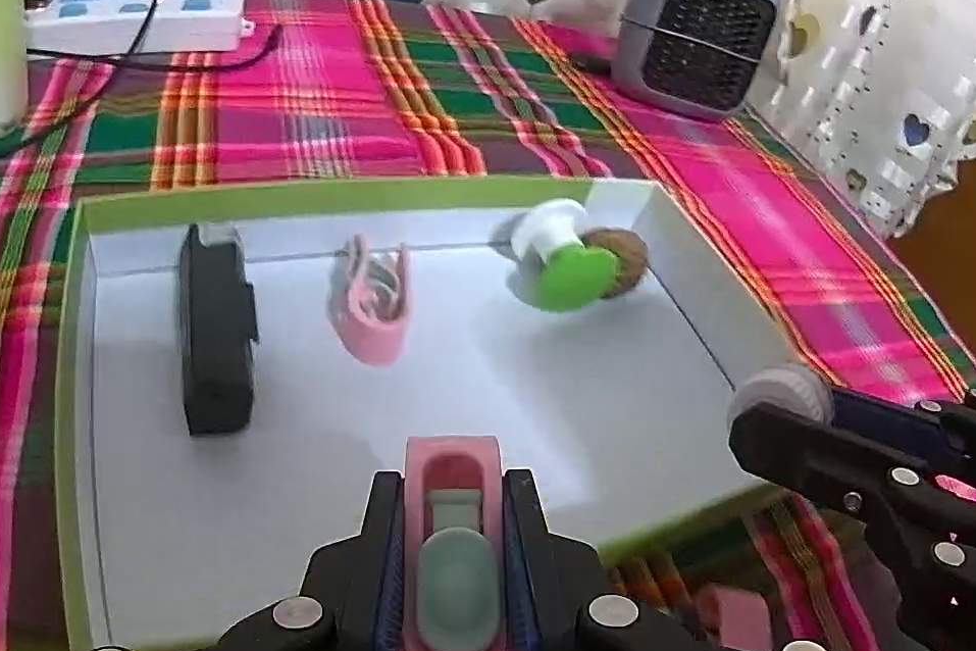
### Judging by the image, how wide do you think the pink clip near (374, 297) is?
2.4 centimetres

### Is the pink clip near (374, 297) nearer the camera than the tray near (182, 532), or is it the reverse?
The tray

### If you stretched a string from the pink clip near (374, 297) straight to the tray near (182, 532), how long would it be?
9.6 centimetres

